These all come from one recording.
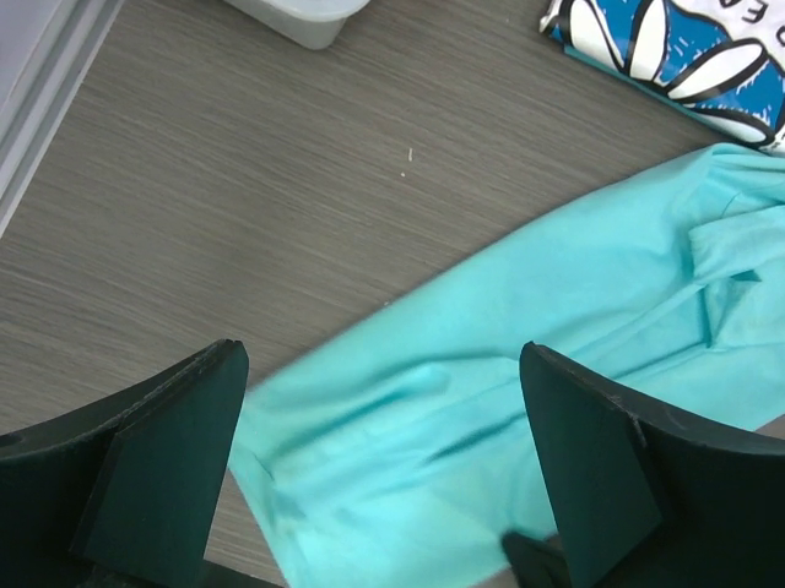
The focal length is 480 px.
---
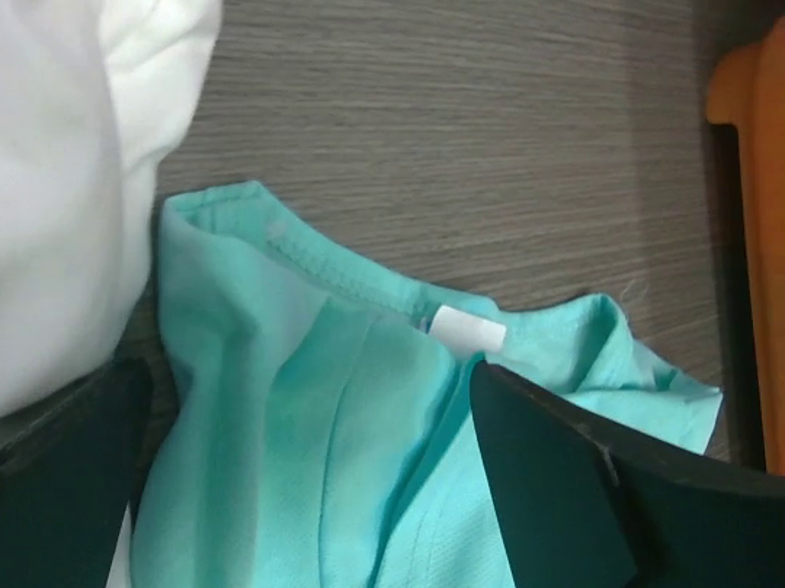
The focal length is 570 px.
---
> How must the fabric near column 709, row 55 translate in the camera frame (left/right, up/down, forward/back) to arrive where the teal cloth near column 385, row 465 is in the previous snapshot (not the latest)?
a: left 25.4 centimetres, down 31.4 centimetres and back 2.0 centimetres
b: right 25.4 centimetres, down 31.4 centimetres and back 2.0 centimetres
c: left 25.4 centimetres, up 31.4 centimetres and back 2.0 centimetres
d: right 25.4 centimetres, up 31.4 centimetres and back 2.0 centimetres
a: left 25.4 centimetres, down 31.4 centimetres and back 2.0 centimetres
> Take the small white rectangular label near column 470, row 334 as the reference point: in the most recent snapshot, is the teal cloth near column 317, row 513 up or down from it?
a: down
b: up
a: down
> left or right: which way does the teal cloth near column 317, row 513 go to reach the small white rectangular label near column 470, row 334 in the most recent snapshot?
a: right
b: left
a: right
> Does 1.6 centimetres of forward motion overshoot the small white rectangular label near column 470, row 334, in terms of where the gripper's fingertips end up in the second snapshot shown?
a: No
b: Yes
a: No
